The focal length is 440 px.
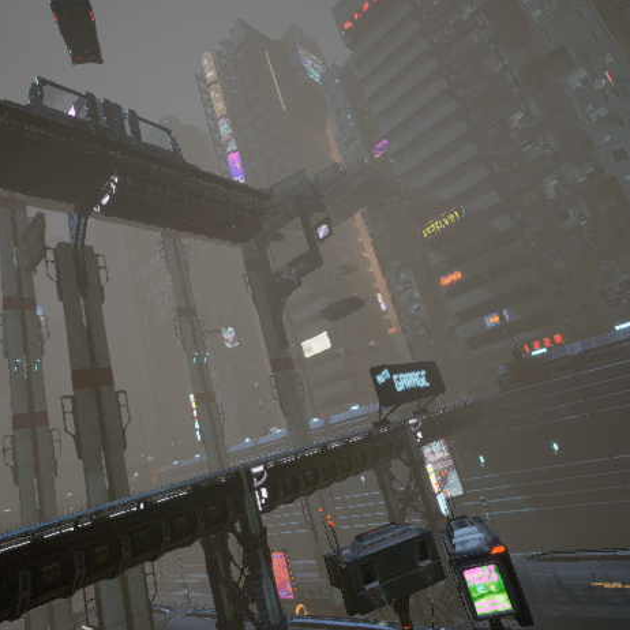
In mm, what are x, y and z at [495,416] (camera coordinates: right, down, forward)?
(14577, 8261, 36941)

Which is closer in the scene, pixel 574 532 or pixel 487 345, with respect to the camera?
pixel 574 532

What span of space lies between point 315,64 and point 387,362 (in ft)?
176

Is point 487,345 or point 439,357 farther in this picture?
point 439,357

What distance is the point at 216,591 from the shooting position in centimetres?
1712

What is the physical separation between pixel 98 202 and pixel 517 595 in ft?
84.1

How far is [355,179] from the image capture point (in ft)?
169

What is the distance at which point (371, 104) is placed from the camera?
197 feet

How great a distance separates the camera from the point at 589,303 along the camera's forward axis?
44.3 meters

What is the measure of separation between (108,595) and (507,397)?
3079cm

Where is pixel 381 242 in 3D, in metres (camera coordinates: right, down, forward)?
(8.28, -9.43, 56.95)

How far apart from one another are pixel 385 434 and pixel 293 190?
22013mm

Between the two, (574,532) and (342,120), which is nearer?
(574,532)

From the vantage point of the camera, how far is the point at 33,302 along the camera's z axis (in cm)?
3253

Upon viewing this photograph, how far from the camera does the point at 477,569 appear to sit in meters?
9.56

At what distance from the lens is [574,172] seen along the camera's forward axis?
45.5 meters

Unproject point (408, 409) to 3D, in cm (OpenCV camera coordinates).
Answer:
(865, 891, 4207)

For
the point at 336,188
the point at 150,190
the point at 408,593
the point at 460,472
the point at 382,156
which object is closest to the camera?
the point at 408,593

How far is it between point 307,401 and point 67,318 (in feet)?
109

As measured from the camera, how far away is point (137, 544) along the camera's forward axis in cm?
1268

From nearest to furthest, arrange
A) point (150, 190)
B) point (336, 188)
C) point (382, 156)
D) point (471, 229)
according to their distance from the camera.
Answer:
1. point (150, 190)
2. point (336, 188)
3. point (471, 229)
4. point (382, 156)

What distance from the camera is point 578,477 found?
33.3m

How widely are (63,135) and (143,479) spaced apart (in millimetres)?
65458
